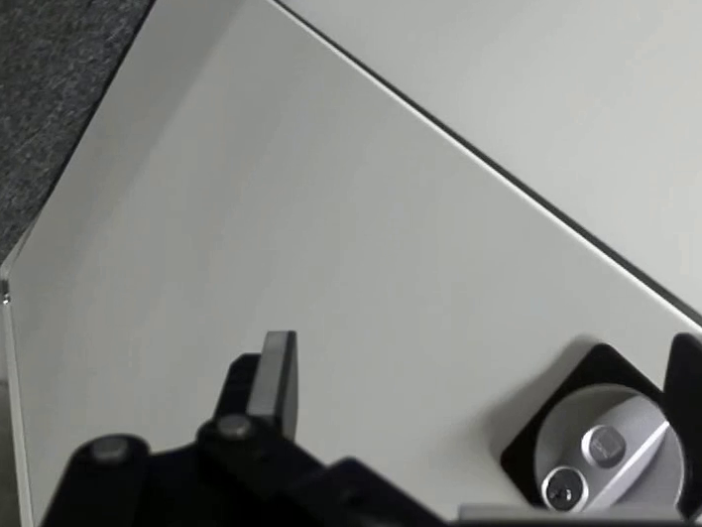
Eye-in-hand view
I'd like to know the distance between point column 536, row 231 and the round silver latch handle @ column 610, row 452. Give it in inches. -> roughly 5 in
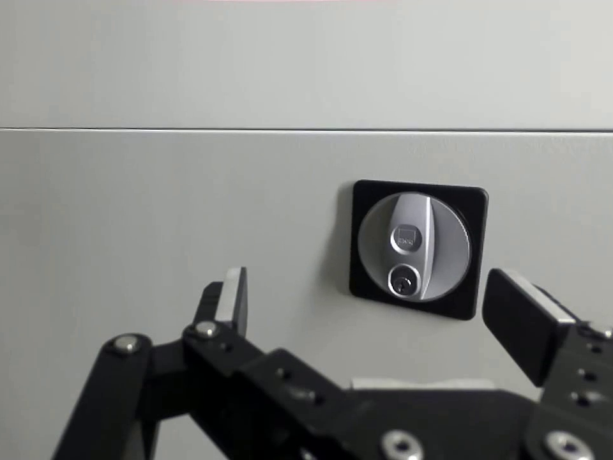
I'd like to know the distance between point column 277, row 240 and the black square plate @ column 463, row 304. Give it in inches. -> roughly 6 in
